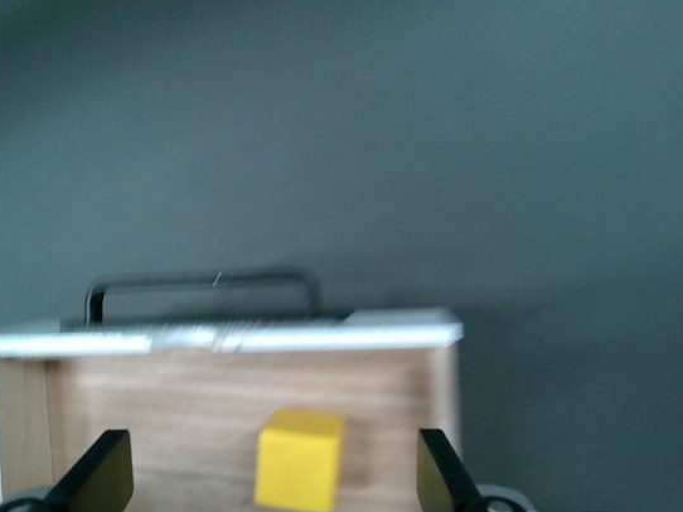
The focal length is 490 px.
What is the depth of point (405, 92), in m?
0.424
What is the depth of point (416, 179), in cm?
42.9
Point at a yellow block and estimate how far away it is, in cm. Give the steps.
Pixel: (300, 442)
Endpoints: (292, 509), (304, 411)
Apparent span = sqrt((304 - 292)^2 + (509 - 411)^2) = 99 px
Actual span: about 6.1 cm
Distance from the camera = focal length * actual span / apparent span = 490 * 6.1 / 99 = 30.2 cm
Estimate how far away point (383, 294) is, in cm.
44.3
